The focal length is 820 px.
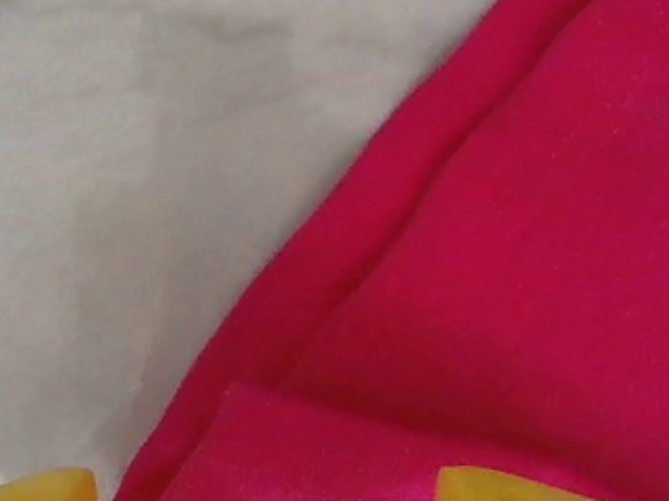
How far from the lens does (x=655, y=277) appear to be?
0.532ft

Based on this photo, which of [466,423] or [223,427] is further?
[466,423]

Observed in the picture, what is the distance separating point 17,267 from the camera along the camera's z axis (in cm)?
14.6

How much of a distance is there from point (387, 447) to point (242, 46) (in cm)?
7.4

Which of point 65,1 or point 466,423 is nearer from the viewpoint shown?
point 65,1

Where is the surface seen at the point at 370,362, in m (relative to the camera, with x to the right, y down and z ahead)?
(0.006, 0.021, 0.155)

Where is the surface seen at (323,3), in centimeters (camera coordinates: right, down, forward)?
(-0.2, -4.4, 14.4)

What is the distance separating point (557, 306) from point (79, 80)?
0.323ft

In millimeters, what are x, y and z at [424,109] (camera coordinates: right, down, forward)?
(16, -26, 149)

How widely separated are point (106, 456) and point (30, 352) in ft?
0.082

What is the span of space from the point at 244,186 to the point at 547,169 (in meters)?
0.056

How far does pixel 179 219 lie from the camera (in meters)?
0.148

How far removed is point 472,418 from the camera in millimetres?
161

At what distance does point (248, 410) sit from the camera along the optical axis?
0.137 m

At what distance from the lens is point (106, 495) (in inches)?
6.19

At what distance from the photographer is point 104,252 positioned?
14.7 cm

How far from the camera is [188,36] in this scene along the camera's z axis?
0.465ft

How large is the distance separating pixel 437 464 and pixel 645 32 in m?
0.086

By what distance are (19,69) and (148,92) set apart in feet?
0.076

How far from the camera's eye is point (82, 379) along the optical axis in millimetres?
152
